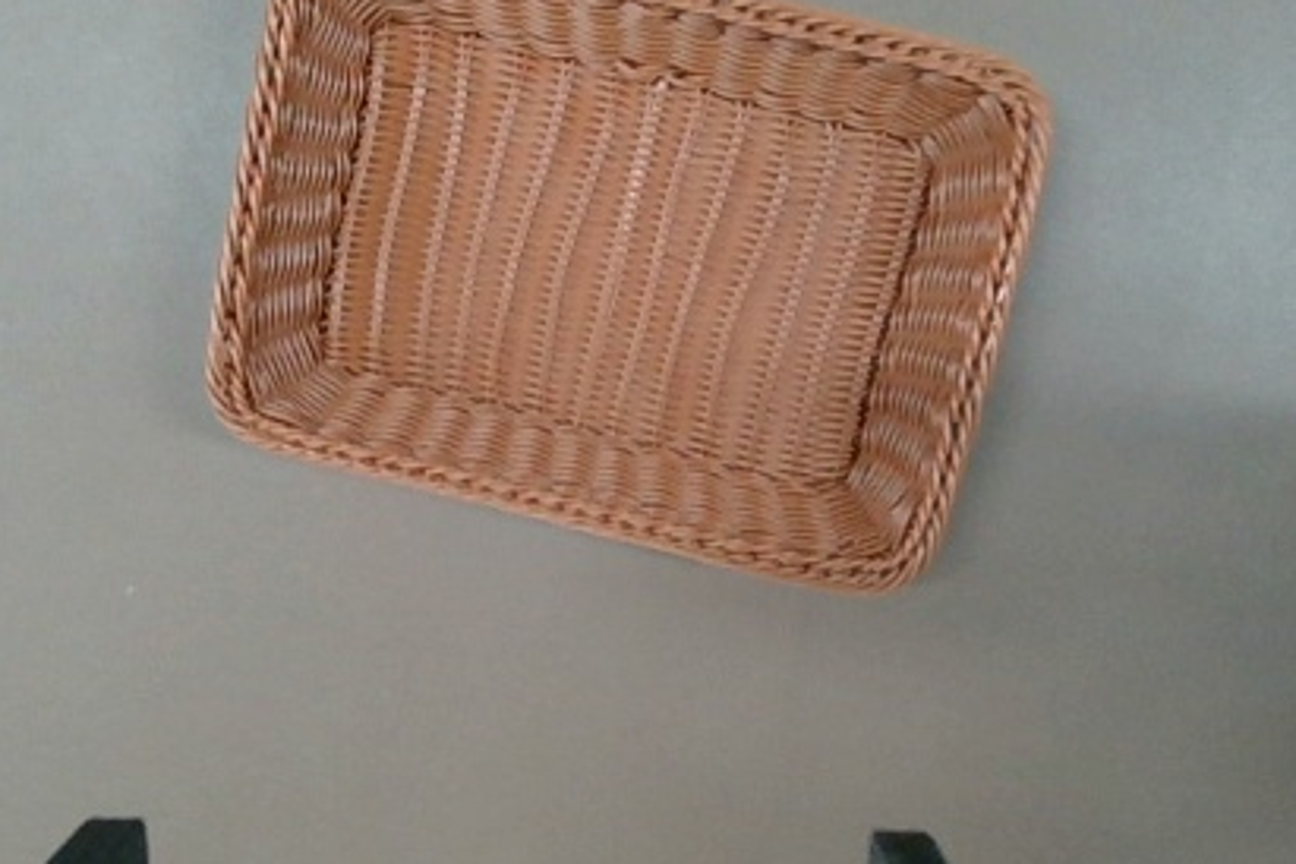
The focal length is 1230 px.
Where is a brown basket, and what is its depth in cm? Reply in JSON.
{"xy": [616, 247], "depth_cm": 59.8}
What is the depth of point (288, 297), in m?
0.58
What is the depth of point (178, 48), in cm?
59.0
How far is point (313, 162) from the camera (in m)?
0.57
